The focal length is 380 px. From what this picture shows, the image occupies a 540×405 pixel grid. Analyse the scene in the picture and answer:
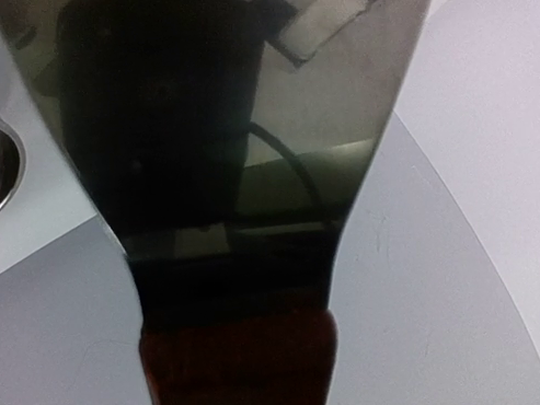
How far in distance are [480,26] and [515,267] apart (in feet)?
1.328

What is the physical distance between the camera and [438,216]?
574mm

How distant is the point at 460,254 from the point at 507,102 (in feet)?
0.836

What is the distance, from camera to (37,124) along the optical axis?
14.4 centimetres

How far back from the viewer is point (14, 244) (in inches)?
8.86

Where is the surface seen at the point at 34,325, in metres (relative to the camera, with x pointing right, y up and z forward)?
(-0.213, -0.110, 0.282)

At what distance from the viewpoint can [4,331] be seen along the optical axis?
267 mm

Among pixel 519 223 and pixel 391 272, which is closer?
pixel 391 272

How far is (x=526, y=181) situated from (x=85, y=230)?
59.4 cm

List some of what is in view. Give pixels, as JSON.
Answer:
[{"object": "shiny blade", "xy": [217, 103]}]

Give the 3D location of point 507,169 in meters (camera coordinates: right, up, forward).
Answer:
(0.370, 0.056, 0.507)

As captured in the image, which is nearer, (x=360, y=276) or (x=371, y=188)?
(x=360, y=276)

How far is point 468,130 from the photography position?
1.748 ft

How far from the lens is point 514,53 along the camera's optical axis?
16.40 inches

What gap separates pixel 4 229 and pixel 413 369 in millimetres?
484

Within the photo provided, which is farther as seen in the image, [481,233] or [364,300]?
[481,233]

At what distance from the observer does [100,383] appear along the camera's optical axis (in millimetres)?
289

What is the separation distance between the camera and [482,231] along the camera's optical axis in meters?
0.594
